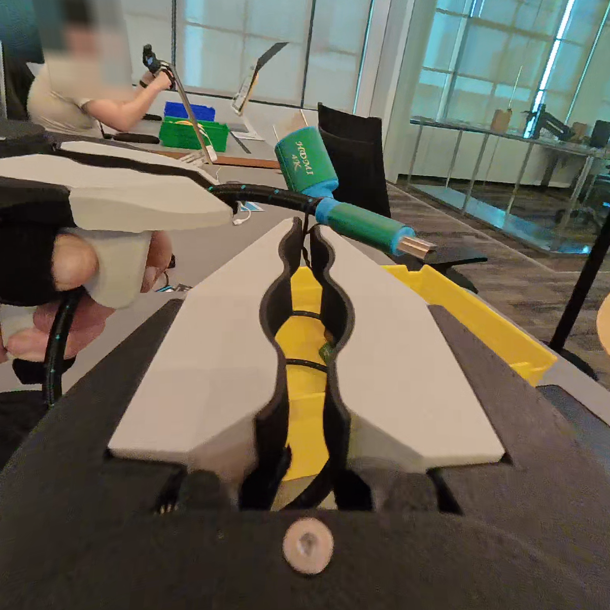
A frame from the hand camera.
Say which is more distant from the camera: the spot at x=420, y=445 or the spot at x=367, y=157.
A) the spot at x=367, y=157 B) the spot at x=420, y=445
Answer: A)
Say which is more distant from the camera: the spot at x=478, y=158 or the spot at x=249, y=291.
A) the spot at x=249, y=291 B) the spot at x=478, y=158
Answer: B)
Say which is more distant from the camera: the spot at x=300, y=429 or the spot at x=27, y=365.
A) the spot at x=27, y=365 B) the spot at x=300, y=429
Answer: B)
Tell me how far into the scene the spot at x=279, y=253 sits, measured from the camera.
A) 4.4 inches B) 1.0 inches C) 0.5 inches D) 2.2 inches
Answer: A)
